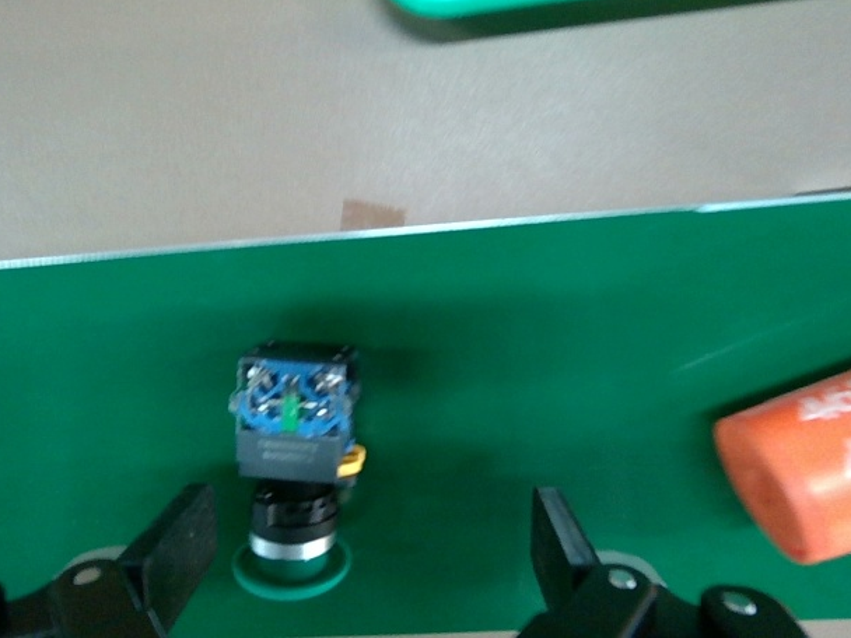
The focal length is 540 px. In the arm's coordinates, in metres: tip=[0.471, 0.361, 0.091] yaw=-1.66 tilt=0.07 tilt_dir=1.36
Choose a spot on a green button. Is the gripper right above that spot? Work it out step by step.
Green button: at (294, 451)
Where the gripper would land: (387, 464)
Error right in the picture ≈ -0.027 m
Error up in the picture ≈ 0.013 m
Picture right, in the arm's axes = (cos(yaw), sin(yaw)) = (cos(-1.66), sin(-1.66)) = (-0.089, -0.996)
Picture up, in the arm's axes = (-sin(yaw), cos(yaw)) = (0.996, -0.089)
Move = error right × picture right + error up × picture up = -0.027 × (-0.089, -0.996) + 0.013 × (0.996, -0.089) = (0.015, 0.026) m
Target = tip + move = (0.471, 0.361) + (0.015, 0.026) = (0.486, 0.387) m
Length of the move = √(0.015² + 0.026²) = 0.030 m
Lined up (within 0.02 m)? 0.030 ≥ 0.02, so no
